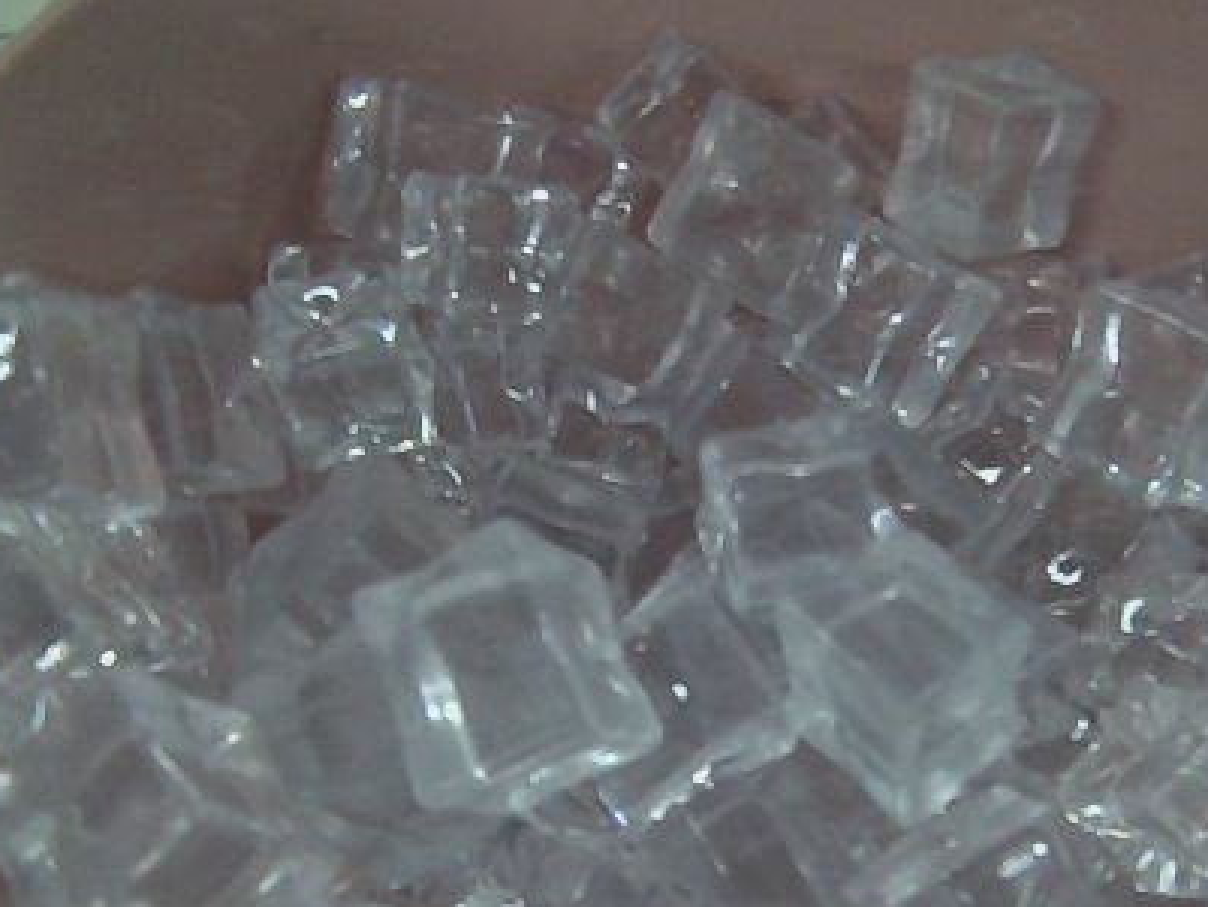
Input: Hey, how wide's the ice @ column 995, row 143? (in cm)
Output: 2.6
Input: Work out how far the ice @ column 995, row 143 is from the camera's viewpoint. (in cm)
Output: 20.5
